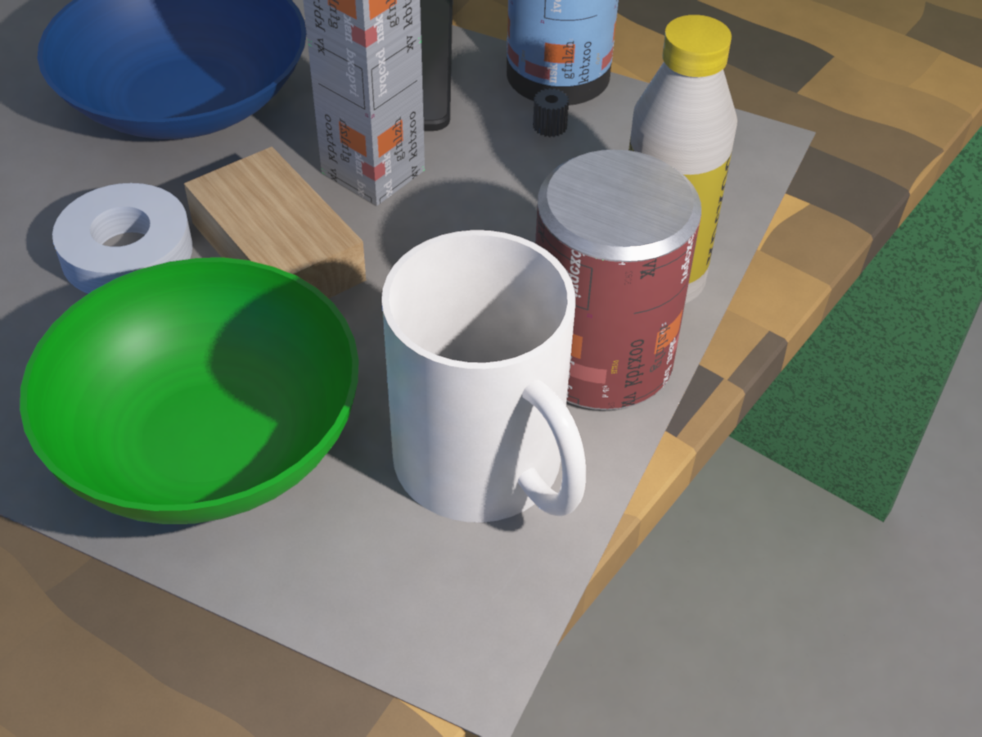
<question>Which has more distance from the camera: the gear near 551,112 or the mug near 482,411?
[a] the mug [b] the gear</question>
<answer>b</answer>
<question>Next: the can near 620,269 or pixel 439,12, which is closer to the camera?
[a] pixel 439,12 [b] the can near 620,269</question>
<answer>b</answer>
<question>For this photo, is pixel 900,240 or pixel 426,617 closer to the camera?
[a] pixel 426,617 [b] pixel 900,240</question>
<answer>a</answer>
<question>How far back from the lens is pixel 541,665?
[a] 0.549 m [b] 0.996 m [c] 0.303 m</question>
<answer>a</answer>
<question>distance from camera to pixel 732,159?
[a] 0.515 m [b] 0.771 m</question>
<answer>b</answer>
